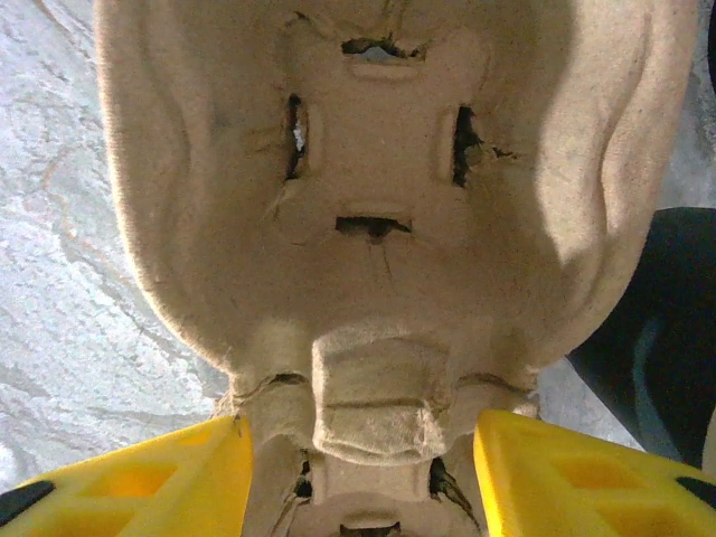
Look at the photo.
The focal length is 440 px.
Point (69, 79) farther than point (594, 82) by, in cm? Round it.
=> 5 centimetres
Which one is more distant from the lens: point (534, 476) or the carrier located at (375, 168)?
=> the carrier located at (375, 168)
I want to know how far point (115, 378) is from the camera. (Unit: cm) Round it.
=> 17 centimetres
